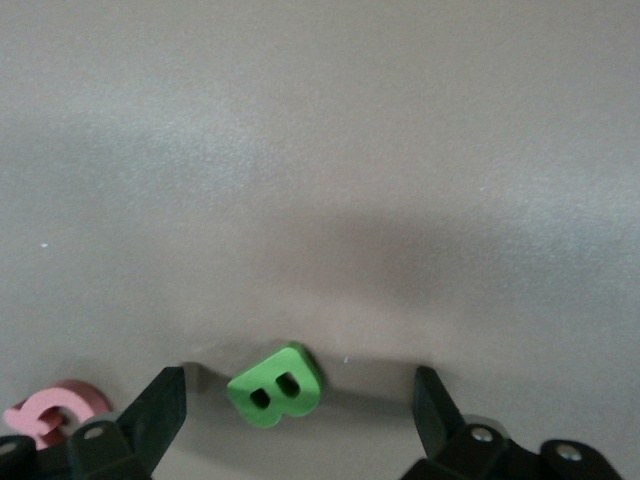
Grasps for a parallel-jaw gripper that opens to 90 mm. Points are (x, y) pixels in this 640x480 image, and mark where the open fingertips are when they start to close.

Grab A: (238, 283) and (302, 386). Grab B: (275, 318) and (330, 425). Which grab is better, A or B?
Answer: B

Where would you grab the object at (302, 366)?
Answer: [[242, 333], [312, 437]]

